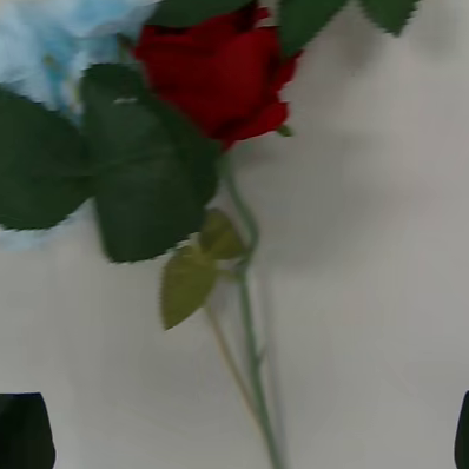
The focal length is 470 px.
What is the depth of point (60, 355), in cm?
37.2
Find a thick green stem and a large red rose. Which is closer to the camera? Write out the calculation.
Thick green stem: pixel (255, 378), depth ≈ 29.3 cm
Large red rose: pixel (231, 77), depth ≈ 20.5 cm
Comparison: 20.5 < 29.3
Closer to the camera: large red rose
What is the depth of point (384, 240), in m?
0.249
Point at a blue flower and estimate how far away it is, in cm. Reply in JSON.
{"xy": [47, 51], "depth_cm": 23.2}
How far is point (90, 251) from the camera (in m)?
0.337
